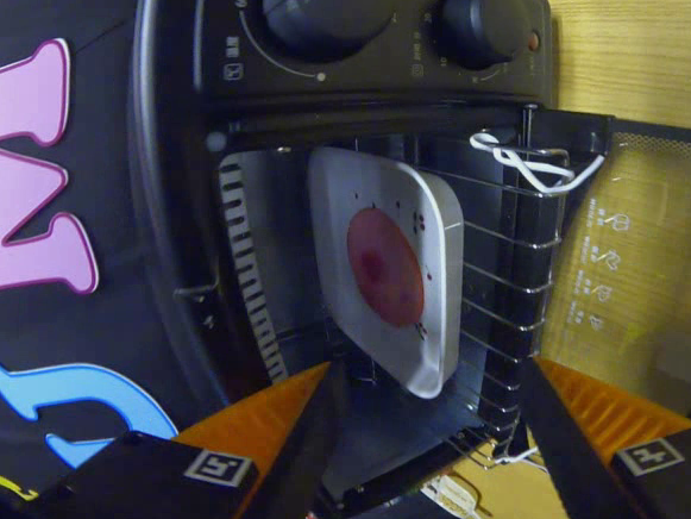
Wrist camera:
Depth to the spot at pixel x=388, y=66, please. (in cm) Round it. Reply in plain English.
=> The estimated depth of the spot at pixel x=388, y=66 from the camera is 10 centimeters.
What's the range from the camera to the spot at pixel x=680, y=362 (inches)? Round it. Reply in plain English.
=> From where the picture was taken, the spot at pixel x=680, y=362 is about 6 inches away.
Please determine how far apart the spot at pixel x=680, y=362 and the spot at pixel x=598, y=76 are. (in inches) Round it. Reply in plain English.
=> The direct distance between the spot at pixel x=680, y=362 and the spot at pixel x=598, y=76 works out to 8 inches.
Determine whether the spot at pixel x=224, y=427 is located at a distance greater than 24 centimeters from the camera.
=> No
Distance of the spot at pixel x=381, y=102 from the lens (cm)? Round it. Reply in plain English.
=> The spot at pixel x=381, y=102 appears at a camera distance of 11 centimeters.
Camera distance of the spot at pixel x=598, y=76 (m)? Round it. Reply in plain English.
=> The distance from the camera to the spot at pixel x=598, y=76 is 0.14 meters.
